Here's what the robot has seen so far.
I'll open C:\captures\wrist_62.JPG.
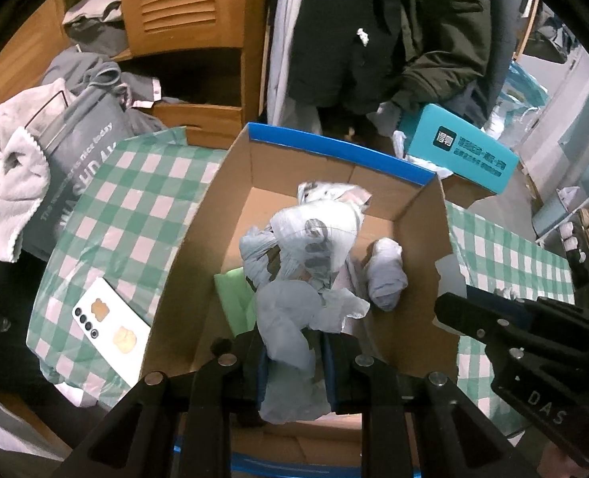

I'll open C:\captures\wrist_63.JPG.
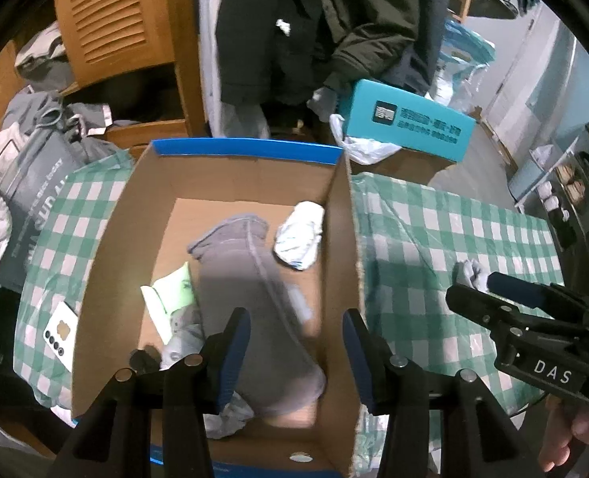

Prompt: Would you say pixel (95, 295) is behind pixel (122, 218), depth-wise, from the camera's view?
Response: no

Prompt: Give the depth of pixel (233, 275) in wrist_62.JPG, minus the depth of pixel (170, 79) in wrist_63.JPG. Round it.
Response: -41cm

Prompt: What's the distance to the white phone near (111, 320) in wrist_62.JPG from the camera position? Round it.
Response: ~23cm

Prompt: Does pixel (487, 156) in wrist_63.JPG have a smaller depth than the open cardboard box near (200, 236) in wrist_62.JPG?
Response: no

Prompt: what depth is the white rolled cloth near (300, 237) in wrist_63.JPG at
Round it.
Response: ~26cm

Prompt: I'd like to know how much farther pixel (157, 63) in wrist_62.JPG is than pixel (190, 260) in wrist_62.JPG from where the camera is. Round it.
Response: ~45cm

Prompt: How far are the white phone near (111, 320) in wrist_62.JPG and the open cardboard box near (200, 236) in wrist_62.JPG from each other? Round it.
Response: ~18cm

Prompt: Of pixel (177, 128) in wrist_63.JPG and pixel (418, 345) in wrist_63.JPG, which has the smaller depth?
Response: pixel (418, 345) in wrist_63.JPG

